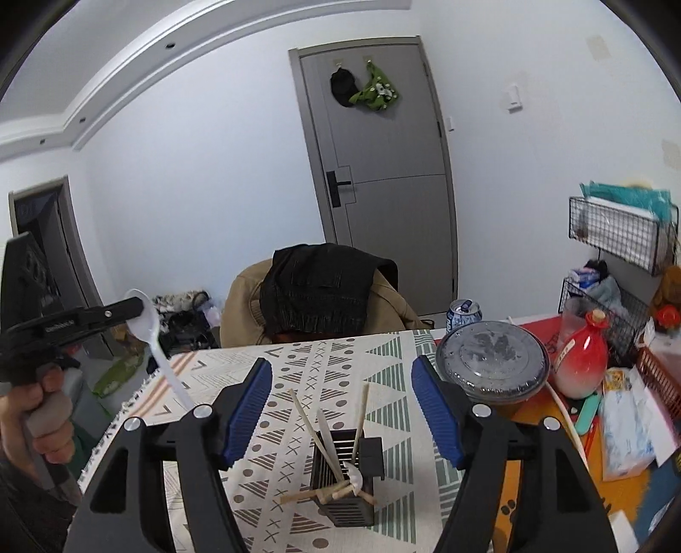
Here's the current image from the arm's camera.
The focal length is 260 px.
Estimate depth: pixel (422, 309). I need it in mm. 1914 millimeters.
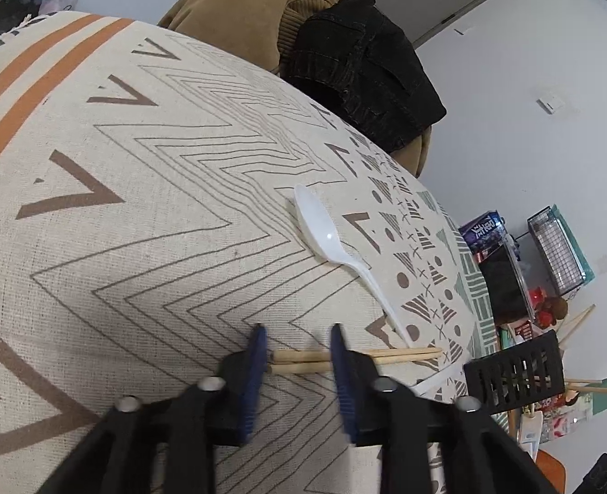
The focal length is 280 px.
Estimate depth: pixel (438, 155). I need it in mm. 1101 millimeters.
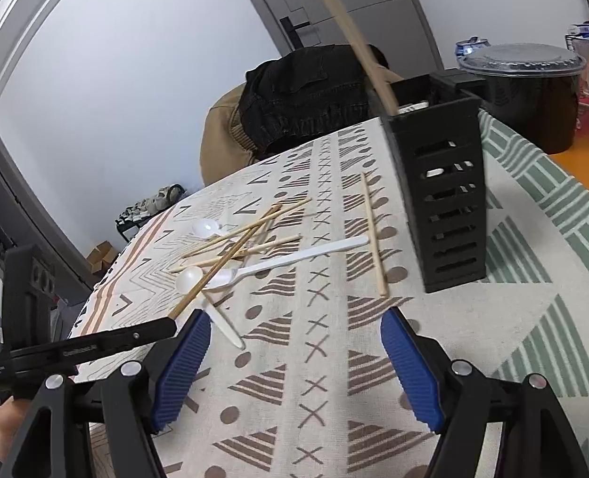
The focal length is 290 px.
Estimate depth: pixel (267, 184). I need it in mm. 433 millimeters.
